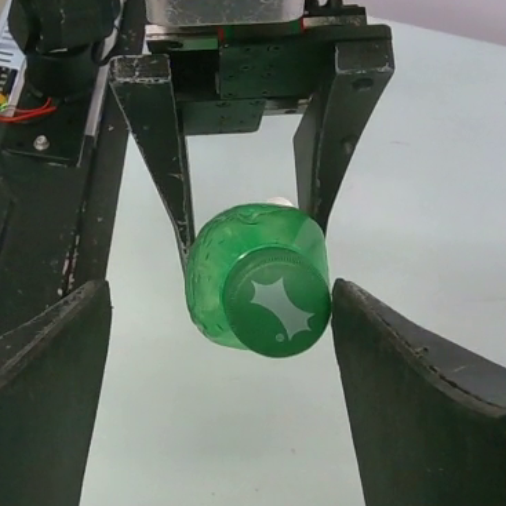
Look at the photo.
hand lateral shift for the green bottle at column 255, row 276	Right 10 millimeters
hand lateral shift for the green cap at column 277, row 295	Right 16 millimeters
